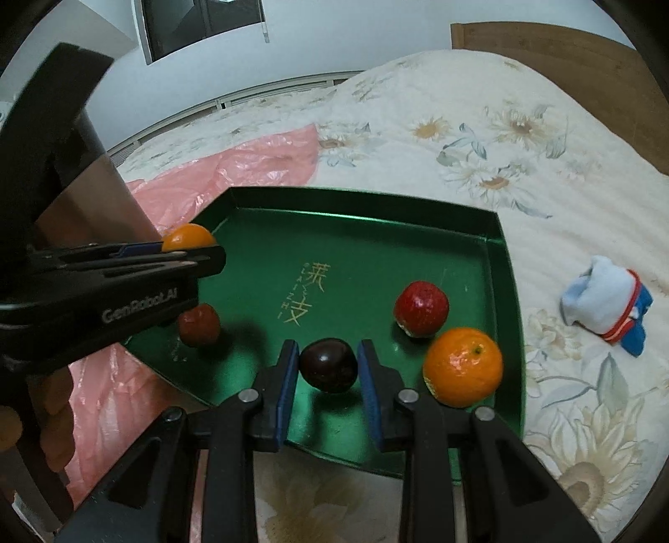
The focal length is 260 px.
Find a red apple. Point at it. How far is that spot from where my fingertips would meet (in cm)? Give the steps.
Where the fingertips would meet: at (330, 350), depth ≈ 12.9 cm
Red apple: at (420, 307), depth ≈ 13.9 cm
Forward = object depth - fingertip depth = 13.9 - 12.9 = 1.0 cm
Right of the fingertips ≈ 5.1 cm
Down from the fingertips ≈ -2.1 cm
Straight-line distance = √(forward² + right² + down²) = √(1.0² + 5.1² + (-2.1)²) = 5.6 cm
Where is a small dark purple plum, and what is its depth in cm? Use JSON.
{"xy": [330, 365], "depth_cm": 10.5}
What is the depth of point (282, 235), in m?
0.250
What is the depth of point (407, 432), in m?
0.061
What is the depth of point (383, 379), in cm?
8.4
